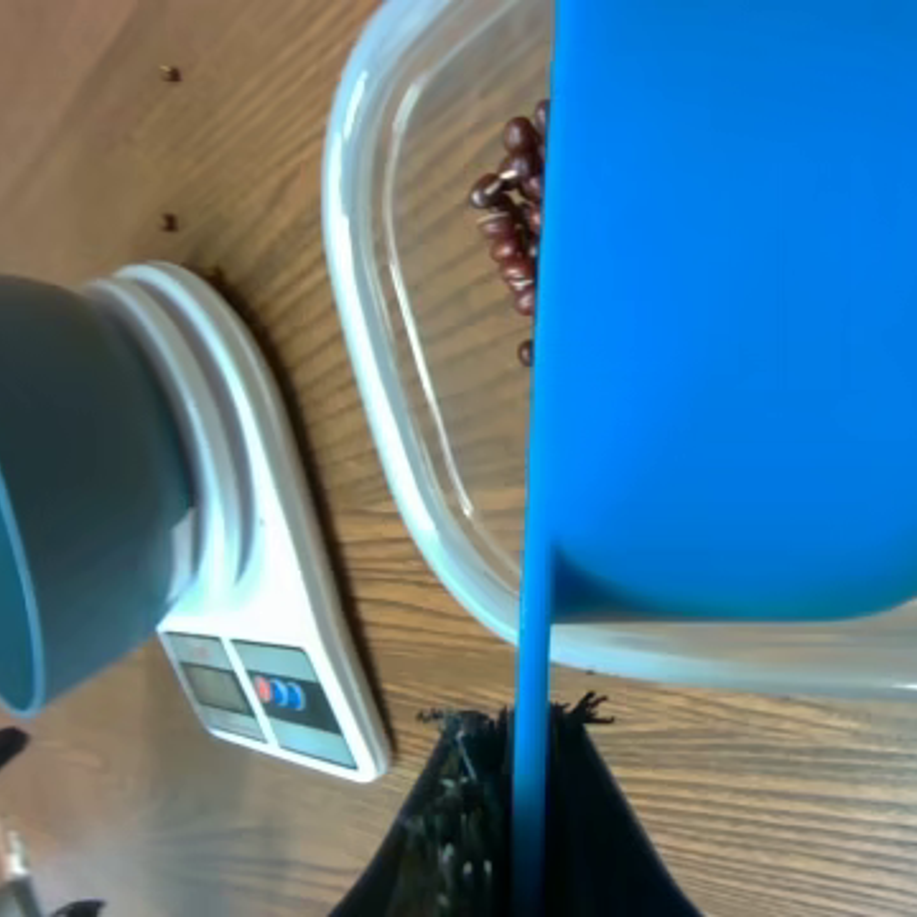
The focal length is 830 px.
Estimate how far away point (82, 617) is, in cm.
26.2
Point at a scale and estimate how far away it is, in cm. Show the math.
Position in the image: (253, 627)
Edge pixels: (142, 265), (297, 764)
Span in pixels = √((297 − 142)² + (764 − 265)²) = 523 px
Physical span ≈ 21.6 cm
Depth = focal length × physical span / span in pixels = 830 × 21.6 / 523 = 34.3 cm
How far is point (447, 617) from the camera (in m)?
0.282
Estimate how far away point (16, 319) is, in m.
0.259
